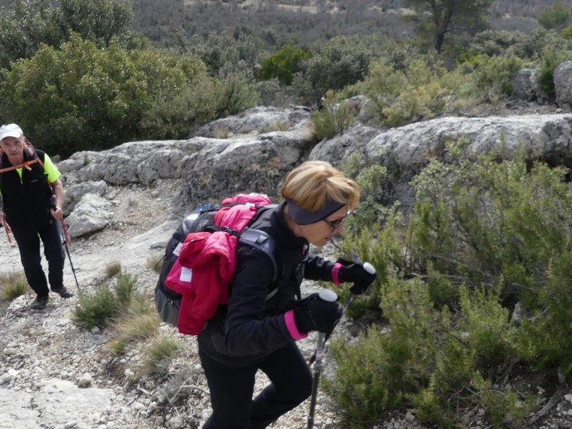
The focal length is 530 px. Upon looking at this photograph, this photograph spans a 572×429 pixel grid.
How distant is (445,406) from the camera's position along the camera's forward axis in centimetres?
286

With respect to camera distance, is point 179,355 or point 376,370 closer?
point 376,370

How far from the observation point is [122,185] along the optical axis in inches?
362

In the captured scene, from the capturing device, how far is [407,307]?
305 centimetres

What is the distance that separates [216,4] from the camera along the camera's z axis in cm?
6412

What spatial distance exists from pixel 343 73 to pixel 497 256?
15.6 metres

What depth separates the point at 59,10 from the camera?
16.5 m

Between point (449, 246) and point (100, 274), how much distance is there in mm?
4118

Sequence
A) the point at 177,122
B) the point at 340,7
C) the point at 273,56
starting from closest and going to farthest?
the point at 177,122 → the point at 273,56 → the point at 340,7

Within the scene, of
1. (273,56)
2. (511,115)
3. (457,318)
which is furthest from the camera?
(273,56)

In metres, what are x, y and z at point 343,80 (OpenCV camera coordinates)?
(1.95, -4.57, 18.19)

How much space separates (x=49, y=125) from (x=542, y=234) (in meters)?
11.0

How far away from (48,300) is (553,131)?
5.31m

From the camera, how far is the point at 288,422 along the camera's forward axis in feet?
10.9

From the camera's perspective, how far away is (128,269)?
20.4 ft

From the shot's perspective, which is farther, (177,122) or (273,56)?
(273,56)

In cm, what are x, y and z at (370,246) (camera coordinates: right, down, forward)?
(66, 25, 420)

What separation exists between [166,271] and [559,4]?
45.5m

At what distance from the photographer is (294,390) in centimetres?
270

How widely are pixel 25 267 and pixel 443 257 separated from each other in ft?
12.2

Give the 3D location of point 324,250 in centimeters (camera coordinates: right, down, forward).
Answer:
(40, 38, 559)

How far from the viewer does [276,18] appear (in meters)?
59.2

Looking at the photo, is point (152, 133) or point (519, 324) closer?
point (519, 324)
